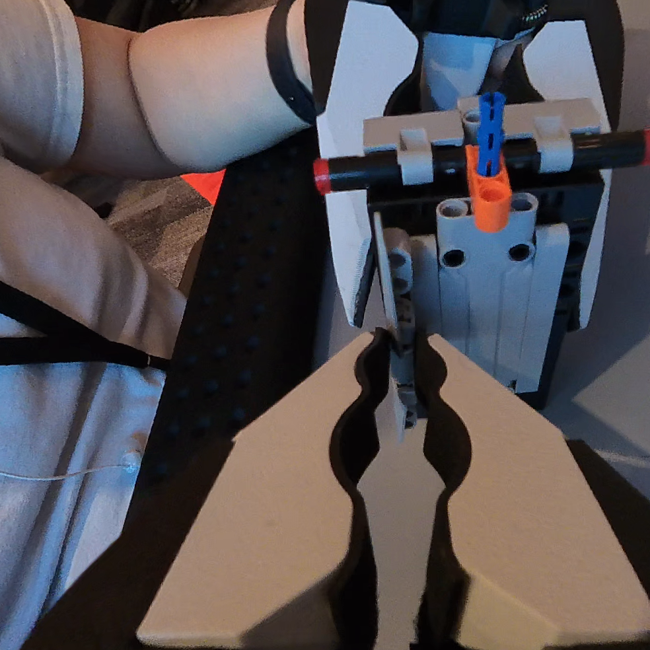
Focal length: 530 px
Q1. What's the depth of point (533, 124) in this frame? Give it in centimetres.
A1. 12.2 centimetres from the camera.

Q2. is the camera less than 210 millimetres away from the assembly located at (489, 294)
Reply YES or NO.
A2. YES

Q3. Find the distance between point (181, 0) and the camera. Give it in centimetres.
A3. 356.0 centimetres or so.

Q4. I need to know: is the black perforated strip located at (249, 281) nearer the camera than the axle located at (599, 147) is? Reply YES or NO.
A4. NO

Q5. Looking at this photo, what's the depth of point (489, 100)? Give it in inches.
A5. About 4.4 inches.

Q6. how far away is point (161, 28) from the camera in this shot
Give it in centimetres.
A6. Estimated at 42.0 centimetres.

